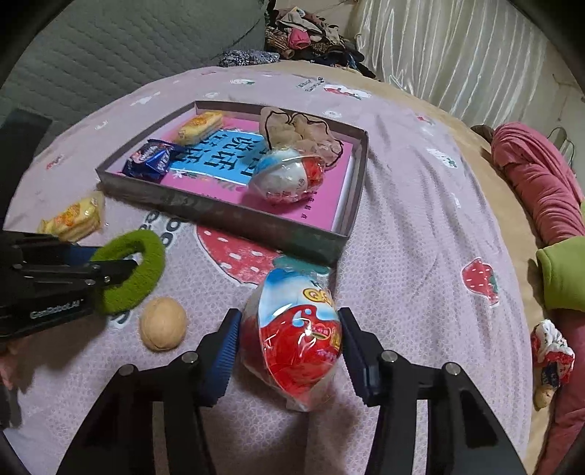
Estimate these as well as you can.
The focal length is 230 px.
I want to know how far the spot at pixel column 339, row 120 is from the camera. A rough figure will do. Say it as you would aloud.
three hundred forty-two millimetres
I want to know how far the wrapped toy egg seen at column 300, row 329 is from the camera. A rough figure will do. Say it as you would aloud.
eighty-six millimetres
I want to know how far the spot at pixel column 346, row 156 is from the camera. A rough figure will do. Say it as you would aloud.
two hundred seventy-five millimetres
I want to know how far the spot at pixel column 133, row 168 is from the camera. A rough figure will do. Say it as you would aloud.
one hundred ninety-nine millimetres
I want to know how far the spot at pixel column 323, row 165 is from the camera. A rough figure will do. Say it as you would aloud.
one hundred eighty-nine millimetres
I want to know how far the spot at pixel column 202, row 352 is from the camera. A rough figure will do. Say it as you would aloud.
seventy-five millimetres
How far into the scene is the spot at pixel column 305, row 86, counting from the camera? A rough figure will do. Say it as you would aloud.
four hundred eighty-nine millimetres
